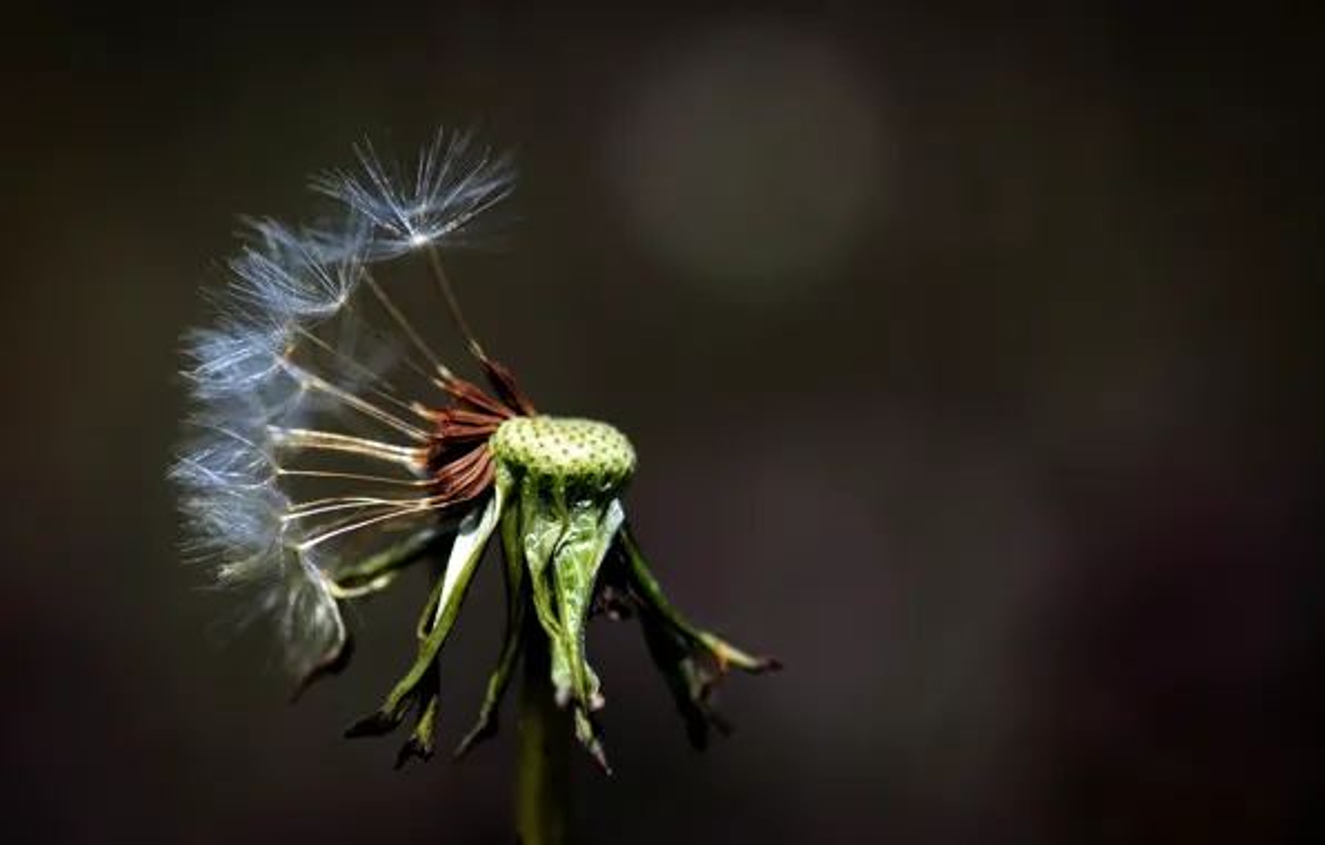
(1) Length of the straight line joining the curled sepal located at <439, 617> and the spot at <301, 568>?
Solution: 0.018 m
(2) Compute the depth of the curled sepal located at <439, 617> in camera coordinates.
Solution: 0.110 m
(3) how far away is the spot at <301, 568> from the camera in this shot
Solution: 0.125 m
